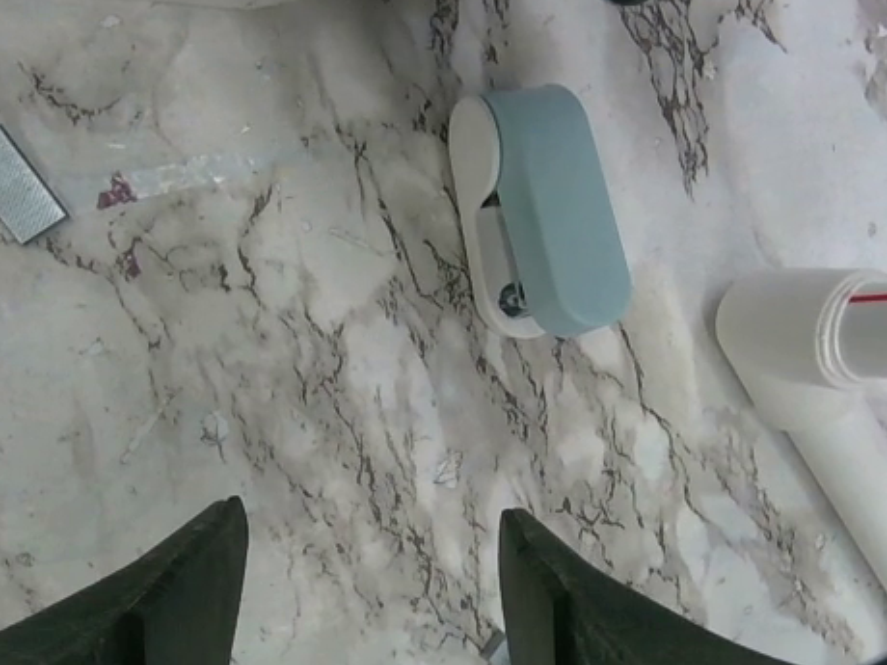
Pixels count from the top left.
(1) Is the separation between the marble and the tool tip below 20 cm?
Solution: Yes.
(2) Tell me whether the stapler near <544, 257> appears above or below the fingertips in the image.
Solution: Above.
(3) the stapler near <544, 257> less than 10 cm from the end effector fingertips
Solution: Yes.
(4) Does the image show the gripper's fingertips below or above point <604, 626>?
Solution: Above.
